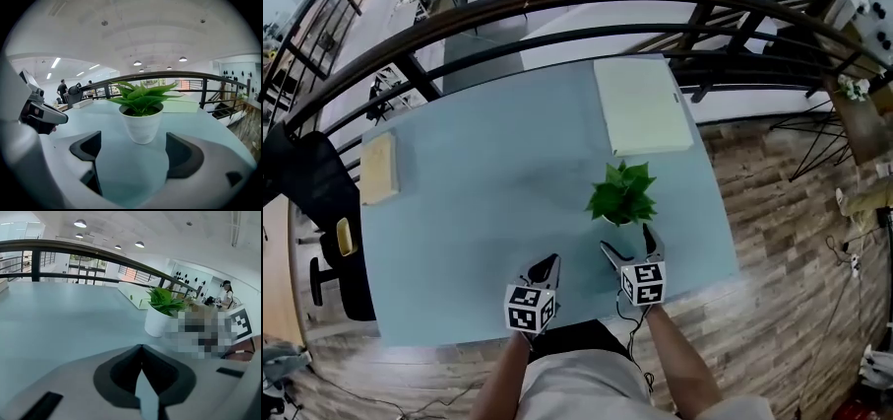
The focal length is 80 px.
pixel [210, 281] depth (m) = 3.37
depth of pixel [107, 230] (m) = 3.91
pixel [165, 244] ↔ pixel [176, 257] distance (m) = 1.06
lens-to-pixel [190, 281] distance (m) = 4.23
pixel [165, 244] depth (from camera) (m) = 3.30
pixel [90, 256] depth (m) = 0.51
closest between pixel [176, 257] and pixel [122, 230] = pixel [176, 257]
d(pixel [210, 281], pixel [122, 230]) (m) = 6.29
